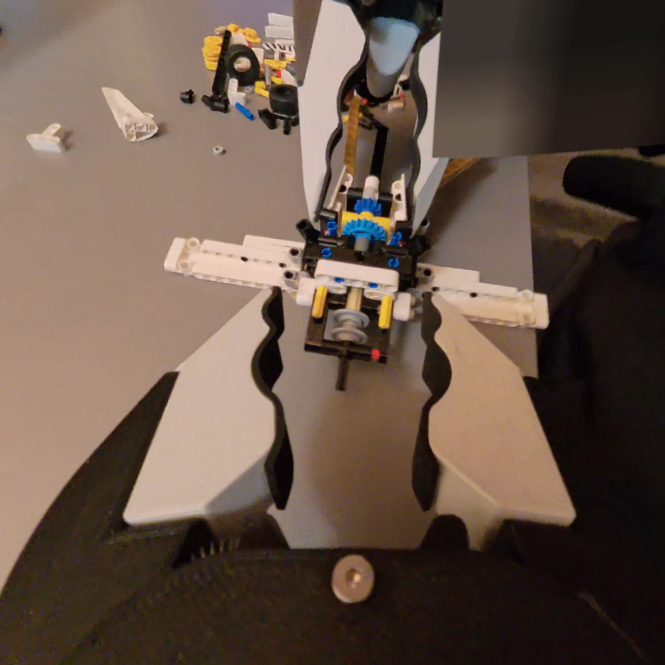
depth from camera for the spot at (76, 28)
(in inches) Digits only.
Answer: 15.7
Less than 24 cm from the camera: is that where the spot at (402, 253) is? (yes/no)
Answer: Yes.
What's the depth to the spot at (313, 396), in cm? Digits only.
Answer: 19.3
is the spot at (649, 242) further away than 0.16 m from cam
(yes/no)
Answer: Yes.
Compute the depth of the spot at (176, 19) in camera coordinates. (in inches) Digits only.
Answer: 16.7
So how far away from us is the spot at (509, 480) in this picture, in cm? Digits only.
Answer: 6.5
